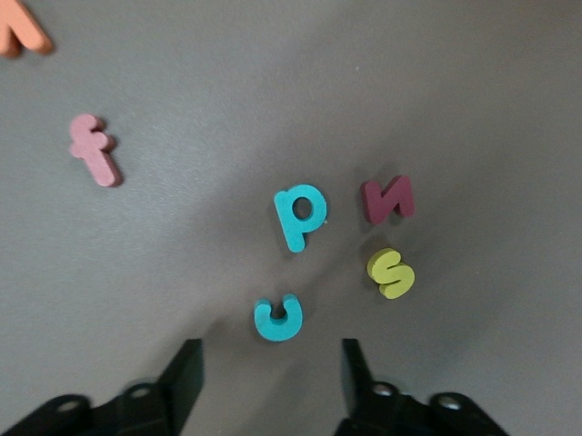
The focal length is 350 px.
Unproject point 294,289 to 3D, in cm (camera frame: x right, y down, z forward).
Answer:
(0.0, 3.5, 18.5)

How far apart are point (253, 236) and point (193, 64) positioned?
0.089 metres

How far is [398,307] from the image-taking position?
194mm

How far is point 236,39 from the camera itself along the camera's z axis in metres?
0.170

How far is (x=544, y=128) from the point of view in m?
0.195

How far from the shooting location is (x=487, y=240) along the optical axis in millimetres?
197

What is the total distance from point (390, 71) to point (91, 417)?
19.2 cm

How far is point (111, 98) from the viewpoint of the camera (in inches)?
6.49

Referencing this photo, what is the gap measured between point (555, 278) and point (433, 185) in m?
0.095

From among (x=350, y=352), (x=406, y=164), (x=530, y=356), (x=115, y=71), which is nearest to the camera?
(x=350, y=352)

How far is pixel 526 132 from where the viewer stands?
0.635 feet

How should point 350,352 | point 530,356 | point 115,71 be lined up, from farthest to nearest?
point 530,356, point 115,71, point 350,352

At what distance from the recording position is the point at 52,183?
16.5 cm

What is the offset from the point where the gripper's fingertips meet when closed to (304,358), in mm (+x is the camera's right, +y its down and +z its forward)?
(16, 11, 25)

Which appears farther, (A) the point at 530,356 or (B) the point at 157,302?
(A) the point at 530,356

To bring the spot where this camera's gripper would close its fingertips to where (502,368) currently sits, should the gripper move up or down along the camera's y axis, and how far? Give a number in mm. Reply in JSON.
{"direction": "down", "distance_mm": 24}

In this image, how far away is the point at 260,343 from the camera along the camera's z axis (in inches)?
7.30

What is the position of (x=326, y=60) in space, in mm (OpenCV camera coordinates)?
(16, -81, 176)

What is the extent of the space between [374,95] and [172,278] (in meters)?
0.139

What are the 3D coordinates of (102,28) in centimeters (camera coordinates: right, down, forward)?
(-8.9, -9.0, 16.2)

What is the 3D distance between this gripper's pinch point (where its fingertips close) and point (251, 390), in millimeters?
38

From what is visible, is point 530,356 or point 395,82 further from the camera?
point 530,356

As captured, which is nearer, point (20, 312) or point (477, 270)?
point (20, 312)

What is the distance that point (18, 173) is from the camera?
0.163 metres

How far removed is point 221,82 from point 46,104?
3.19 inches

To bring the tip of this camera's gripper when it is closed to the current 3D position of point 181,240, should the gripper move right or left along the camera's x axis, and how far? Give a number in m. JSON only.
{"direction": "left", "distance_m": 0.046}

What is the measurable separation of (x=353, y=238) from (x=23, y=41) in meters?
0.177
